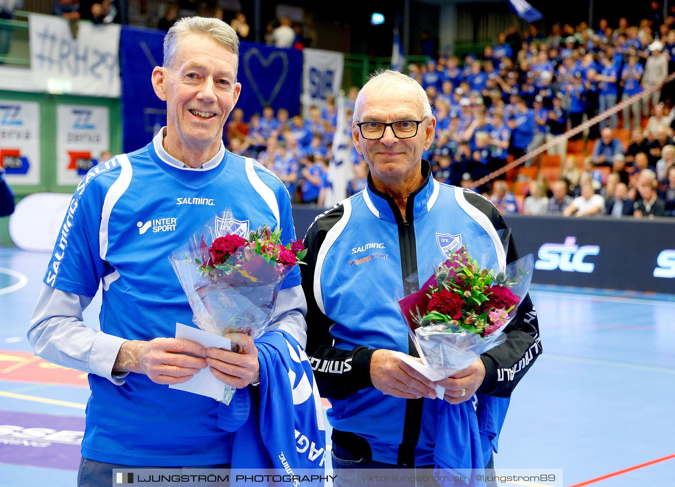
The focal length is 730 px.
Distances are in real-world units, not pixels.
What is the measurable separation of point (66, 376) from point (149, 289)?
4505 millimetres

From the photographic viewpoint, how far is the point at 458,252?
6.61 ft

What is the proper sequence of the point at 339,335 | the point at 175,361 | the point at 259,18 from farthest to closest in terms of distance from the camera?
the point at 259,18
the point at 339,335
the point at 175,361

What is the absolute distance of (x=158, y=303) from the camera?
1887 millimetres

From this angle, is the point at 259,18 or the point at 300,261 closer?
the point at 300,261

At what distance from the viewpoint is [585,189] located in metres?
11.8

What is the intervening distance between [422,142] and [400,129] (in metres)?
0.10

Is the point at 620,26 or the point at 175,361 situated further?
the point at 620,26

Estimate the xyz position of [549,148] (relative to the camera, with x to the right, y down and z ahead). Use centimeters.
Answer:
(472, -211, 1634)

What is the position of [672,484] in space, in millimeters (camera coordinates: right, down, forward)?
(1747, 1253, 3824)

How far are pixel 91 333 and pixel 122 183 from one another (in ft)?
1.34

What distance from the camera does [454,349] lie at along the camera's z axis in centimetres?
185

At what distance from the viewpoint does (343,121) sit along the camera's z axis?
15195 mm

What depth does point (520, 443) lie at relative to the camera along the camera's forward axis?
443 cm

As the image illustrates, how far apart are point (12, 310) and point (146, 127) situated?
9859 millimetres

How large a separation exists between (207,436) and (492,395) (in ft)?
2.83

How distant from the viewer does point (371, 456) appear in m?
2.22

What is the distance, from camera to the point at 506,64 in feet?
59.4

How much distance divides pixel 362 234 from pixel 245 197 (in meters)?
0.45

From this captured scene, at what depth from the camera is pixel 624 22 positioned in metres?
17.3

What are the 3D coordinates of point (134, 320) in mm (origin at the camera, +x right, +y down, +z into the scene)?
(-526, 200, 1903)

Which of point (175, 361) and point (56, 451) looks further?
point (56, 451)

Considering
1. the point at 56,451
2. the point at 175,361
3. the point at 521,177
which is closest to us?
the point at 175,361
